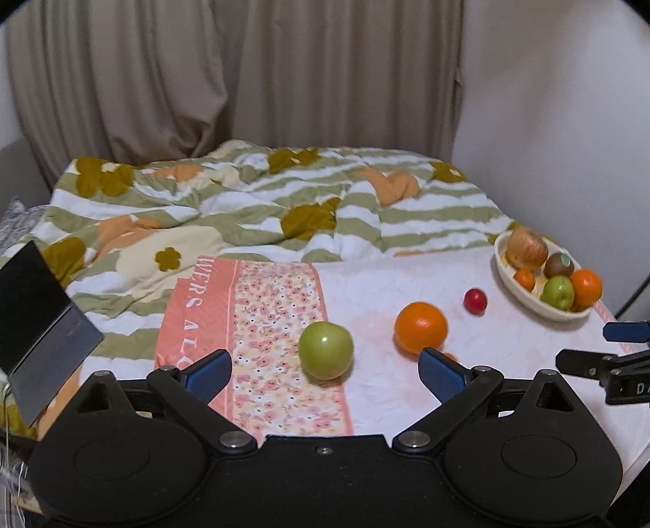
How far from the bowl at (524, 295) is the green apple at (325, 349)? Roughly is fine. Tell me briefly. Approximately 11in.
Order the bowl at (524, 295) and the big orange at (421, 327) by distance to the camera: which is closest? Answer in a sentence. The big orange is closer.
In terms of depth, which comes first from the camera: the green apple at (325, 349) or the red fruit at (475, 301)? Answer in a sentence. It's the green apple.
